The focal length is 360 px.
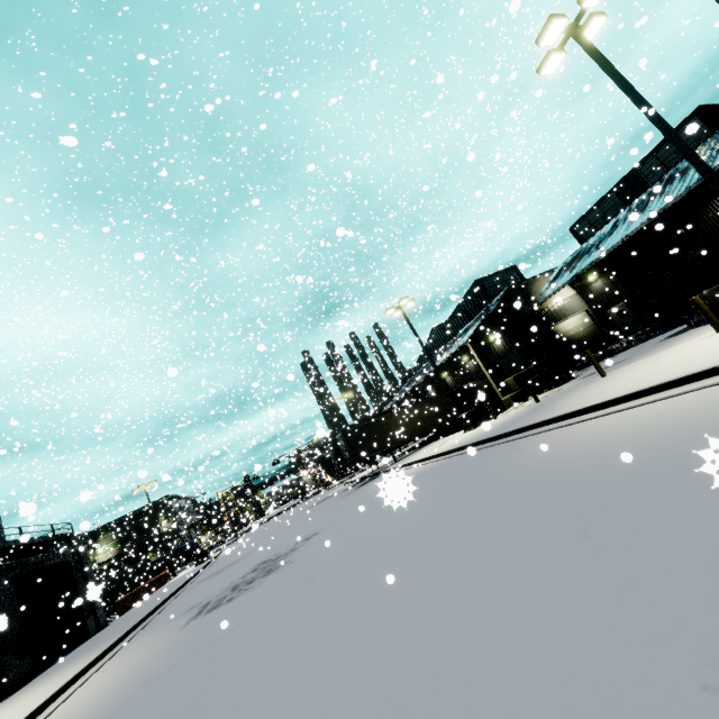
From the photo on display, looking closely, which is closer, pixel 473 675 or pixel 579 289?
pixel 473 675

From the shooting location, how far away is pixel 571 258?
92.1 ft

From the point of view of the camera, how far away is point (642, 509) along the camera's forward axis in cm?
387

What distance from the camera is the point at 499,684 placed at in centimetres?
258

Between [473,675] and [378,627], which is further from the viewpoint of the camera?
[378,627]

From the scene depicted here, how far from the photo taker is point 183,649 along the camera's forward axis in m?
8.18

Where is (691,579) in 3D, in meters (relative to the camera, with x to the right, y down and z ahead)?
(2.40, 1.59, 2.60)

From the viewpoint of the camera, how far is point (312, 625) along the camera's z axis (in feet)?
18.2

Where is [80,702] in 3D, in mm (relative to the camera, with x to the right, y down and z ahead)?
(-6540, 8040, 8422)

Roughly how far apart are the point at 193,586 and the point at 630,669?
24235 millimetres

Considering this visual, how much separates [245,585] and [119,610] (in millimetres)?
18955

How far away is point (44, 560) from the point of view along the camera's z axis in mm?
18984

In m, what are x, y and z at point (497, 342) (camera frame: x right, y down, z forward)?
(4.47, -0.57, 11.69)

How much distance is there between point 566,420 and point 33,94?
13.1 m

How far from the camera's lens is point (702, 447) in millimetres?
4543

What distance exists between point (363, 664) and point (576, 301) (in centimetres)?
3235

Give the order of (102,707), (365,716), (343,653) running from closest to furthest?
(365,716) < (343,653) < (102,707)

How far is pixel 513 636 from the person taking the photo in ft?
9.79

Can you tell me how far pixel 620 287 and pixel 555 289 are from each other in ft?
20.4

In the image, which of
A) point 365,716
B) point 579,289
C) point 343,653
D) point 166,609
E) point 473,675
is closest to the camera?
point 473,675

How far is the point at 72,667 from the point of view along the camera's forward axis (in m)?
12.5

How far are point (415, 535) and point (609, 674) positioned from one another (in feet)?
18.0

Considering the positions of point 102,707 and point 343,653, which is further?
point 102,707
